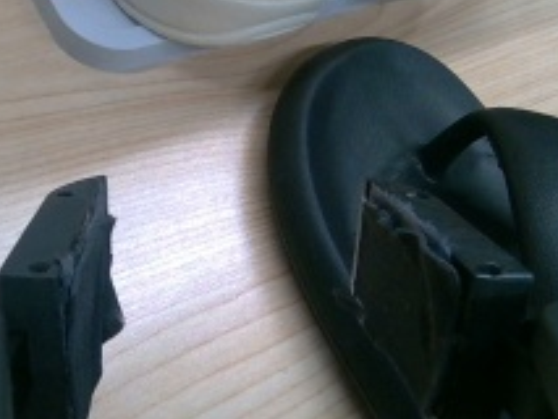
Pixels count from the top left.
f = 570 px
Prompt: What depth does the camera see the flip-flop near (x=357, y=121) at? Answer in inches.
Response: 8.2 inches.

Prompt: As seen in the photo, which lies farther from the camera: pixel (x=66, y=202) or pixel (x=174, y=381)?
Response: Pixel (x=174, y=381).

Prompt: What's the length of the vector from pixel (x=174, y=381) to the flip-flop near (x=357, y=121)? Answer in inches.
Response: 4.3 inches.

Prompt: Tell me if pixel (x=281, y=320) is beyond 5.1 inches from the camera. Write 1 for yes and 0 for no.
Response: 1

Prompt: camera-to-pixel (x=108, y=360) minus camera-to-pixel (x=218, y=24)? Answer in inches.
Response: -1.2 inches.

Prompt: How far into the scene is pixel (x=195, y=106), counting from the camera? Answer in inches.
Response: 8.1 inches.

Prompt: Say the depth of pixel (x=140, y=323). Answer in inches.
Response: 6.4 inches.

